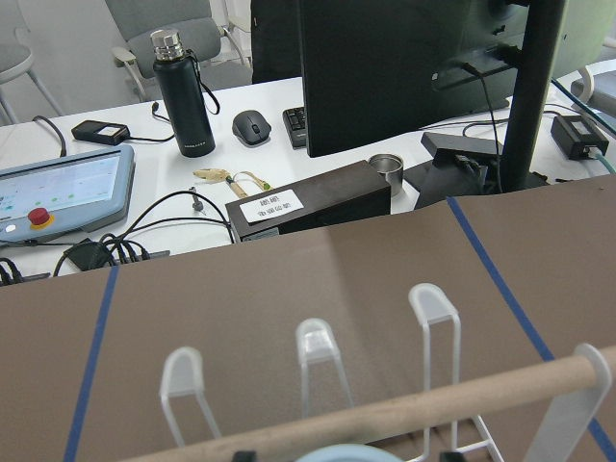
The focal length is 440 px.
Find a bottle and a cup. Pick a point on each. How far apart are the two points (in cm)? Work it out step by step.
Bottle: pixel (174, 66), depth ≈ 75.9 cm
Cup: pixel (388, 164), depth ≈ 71.2 cm
Offset across the image ≈ 39.6 cm
Depth offset = 75.9 - 71.2 = 4.7 cm
Total distance = √(offset across the image² + depth offset²) = √(39.6² + 4.7²) = 39.9 cm
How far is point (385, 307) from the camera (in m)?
0.430
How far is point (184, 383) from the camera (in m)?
0.214
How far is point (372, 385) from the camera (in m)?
0.371
